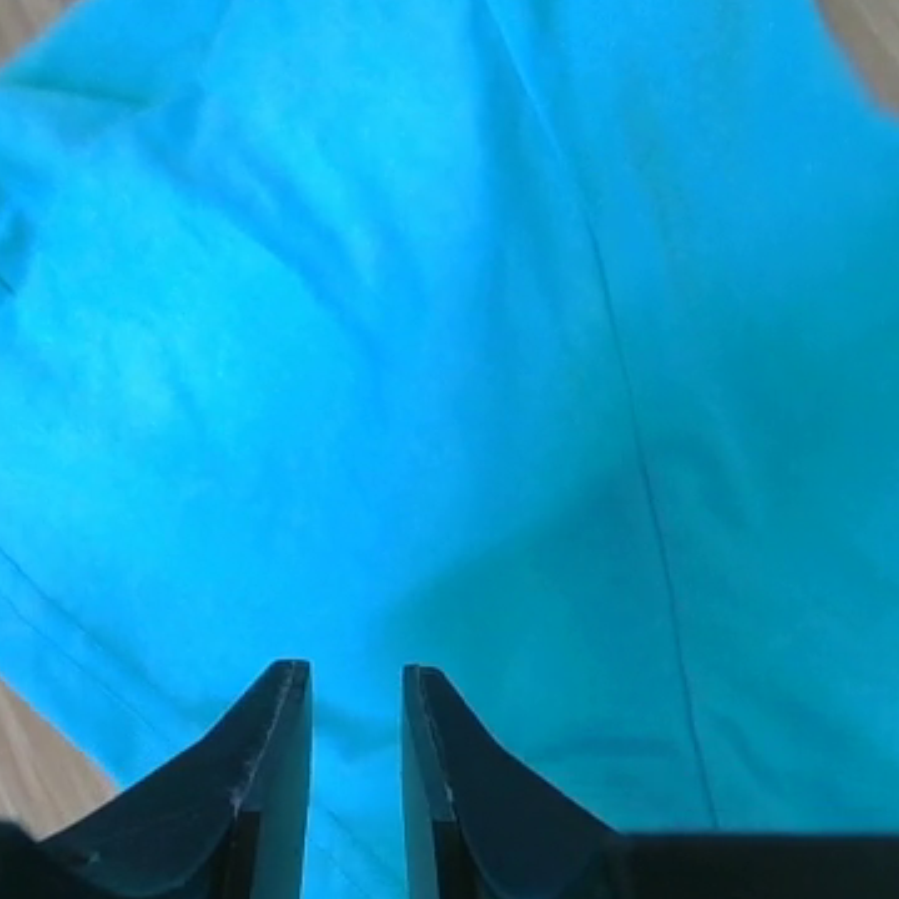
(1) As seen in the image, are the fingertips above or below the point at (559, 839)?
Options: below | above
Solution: above
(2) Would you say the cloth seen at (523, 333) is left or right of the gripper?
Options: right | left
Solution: right
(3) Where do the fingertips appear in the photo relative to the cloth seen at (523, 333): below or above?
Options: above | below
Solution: below
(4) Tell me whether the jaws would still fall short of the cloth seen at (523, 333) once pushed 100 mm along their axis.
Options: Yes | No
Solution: No
